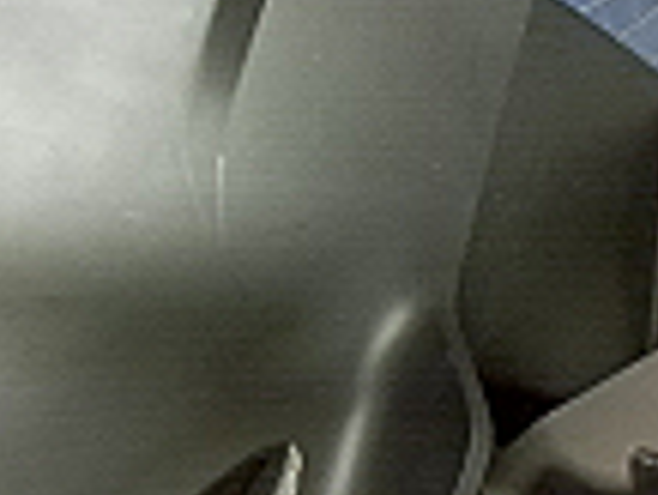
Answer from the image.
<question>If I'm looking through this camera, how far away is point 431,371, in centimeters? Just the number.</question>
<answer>22.0</answer>
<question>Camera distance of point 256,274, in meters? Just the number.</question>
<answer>0.208</answer>
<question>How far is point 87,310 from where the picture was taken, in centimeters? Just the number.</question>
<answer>18.7</answer>
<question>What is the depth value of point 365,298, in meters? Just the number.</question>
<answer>0.225</answer>
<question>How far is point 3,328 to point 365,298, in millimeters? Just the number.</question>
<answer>128</answer>
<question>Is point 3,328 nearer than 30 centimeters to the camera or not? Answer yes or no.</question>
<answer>yes</answer>
